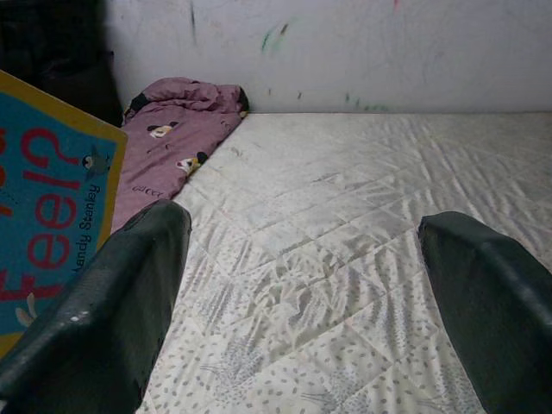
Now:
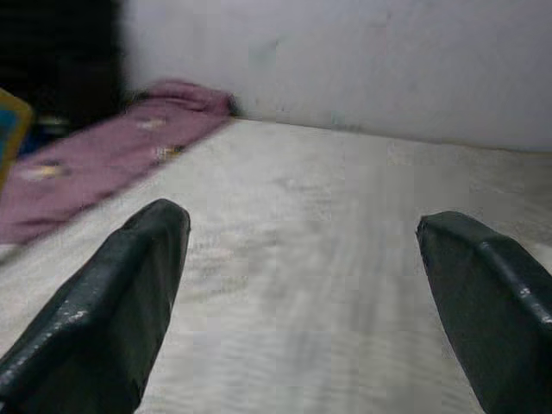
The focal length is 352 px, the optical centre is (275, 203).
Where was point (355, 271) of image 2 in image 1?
hidden
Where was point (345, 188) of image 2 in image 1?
[401, 178]
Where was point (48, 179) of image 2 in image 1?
hidden
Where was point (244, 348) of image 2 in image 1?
[386, 396]
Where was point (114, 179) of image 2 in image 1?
[147, 203]
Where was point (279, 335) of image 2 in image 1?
[417, 370]
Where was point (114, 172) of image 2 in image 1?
[143, 194]
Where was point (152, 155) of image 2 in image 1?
[176, 168]
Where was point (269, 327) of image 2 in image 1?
[401, 362]
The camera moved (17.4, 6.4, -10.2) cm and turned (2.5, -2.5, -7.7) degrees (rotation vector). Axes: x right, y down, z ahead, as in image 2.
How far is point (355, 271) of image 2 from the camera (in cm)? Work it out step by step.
Match in image 1: hidden, so can't triangulate
Depth by eye ≈ 69.9 cm
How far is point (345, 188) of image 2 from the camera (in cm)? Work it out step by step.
Match in image 1: (401, 178)
Lens distortion: small
Without the rotation = (401, 178) rotated by (-2.5, 2.5, 7.7) degrees = (420, 211)
Parallax in x = 420 - 345 = 75 px
Pixels from centre = 420 - 275 = 145 px
Depth = (focal length × move right - pixels from centre × move ahead) / parallax = (352 × 17.4 - 145 × (-10.2)) / 75 = (6124.8 - (-1479)) / 75 = 7603.8 / 75 = 101.4 cm
